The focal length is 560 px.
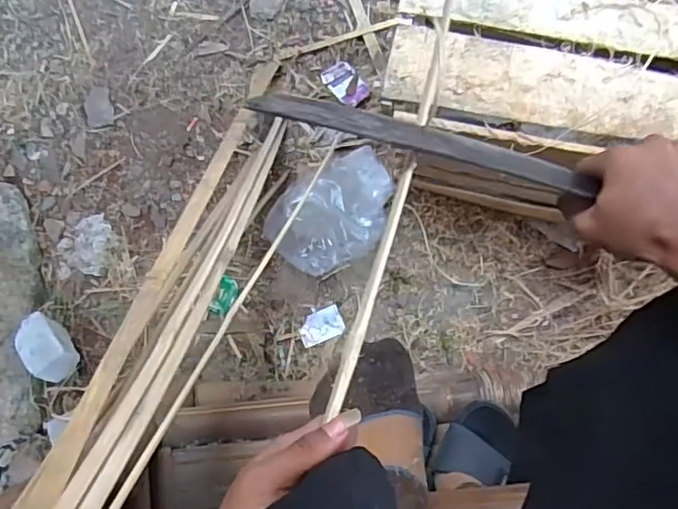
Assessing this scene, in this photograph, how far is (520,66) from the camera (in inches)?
28.72

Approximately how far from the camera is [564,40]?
2.399 feet

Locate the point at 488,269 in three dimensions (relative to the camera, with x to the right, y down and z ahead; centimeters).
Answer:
(29.4, 2.9, 111.8)

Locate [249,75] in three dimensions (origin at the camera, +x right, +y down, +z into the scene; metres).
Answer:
(-0.192, -0.382, 1.203)

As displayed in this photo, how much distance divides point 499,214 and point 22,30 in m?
1.14

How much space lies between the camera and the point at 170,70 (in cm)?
122.5

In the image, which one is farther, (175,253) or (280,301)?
(280,301)

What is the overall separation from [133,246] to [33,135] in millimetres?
362

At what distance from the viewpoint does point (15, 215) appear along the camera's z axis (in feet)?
3.93

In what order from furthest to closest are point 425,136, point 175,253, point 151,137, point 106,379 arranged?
point 151,137
point 175,253
point 106,379
point 425,136

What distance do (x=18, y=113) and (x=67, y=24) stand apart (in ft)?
0.76

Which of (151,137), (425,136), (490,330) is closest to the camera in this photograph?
(425,136)

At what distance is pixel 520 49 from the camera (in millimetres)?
734

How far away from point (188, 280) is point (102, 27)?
2.609 feet

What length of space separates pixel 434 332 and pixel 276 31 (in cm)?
71.3

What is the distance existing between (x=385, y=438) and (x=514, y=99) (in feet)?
1.59

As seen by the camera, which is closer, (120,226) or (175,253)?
(175,253)

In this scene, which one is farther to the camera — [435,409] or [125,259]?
[125,259]

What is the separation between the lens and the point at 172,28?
48.61 inches

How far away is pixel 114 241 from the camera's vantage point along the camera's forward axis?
3.930 ft

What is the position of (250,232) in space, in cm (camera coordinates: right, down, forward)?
(-18.2, -4.4, 115.3)

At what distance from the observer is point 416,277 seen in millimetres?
1122

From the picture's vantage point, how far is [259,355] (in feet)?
3.67
